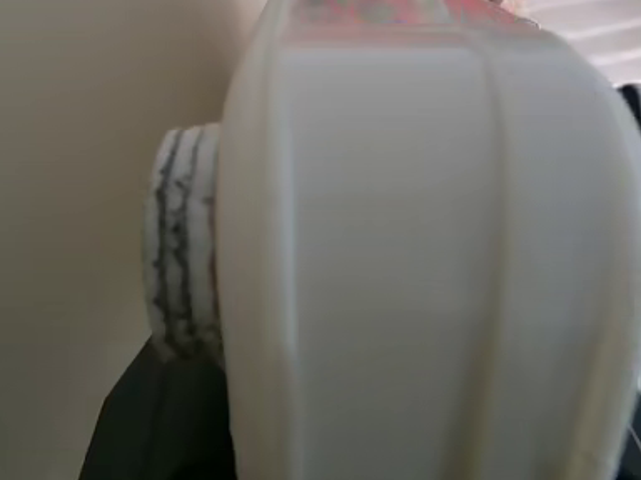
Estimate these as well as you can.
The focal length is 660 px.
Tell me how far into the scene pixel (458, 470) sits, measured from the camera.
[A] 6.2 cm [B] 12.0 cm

A

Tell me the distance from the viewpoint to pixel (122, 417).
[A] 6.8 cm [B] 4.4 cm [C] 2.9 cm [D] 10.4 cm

A

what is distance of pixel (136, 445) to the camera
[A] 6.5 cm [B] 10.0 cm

A

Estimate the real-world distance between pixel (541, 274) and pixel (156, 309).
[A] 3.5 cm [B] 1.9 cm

A

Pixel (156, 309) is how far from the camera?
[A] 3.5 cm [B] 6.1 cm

B

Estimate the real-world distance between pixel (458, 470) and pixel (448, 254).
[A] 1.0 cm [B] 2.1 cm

B

